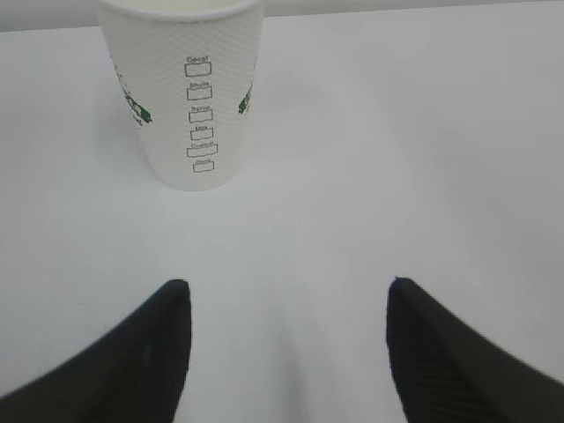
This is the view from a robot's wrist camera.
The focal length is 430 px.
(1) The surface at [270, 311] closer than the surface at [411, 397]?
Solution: no
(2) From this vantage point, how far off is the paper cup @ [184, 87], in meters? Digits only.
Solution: 0.202
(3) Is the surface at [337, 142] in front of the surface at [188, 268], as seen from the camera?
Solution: no
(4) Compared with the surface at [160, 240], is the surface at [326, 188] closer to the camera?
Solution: no
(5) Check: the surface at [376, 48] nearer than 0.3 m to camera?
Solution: no
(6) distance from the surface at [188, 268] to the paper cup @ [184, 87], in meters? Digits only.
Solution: 0.092
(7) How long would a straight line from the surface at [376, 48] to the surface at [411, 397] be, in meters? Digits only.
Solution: 0.368
